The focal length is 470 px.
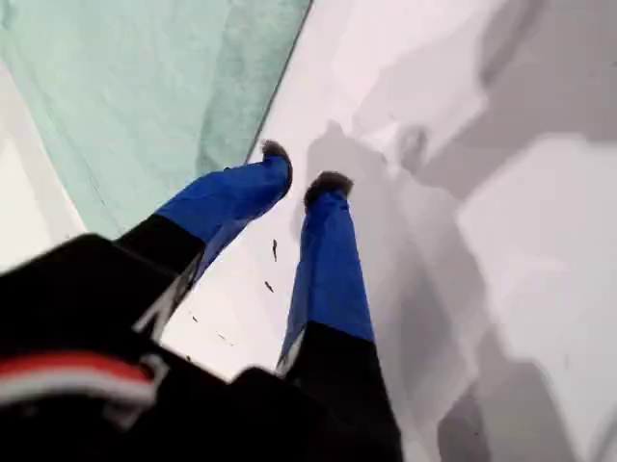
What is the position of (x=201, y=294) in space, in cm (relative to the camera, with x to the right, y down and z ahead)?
(-6.1, 3.7, 27.5)

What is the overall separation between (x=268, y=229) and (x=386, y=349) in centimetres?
7.9

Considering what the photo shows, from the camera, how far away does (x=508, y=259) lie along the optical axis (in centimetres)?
16.6

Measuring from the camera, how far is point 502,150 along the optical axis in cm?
15.5

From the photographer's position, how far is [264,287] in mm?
243

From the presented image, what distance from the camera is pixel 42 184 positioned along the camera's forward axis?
0.349 m

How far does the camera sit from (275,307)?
241 millimetres

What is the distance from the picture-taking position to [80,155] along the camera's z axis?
0.309 meters

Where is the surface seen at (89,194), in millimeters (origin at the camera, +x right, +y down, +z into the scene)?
(-144, -24, 317)

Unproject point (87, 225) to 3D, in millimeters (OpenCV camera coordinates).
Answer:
(-151, -4, 329)

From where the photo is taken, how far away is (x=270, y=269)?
23.7 centimetres

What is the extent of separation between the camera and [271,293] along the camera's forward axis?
24.1 cm

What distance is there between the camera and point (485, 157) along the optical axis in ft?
0.523
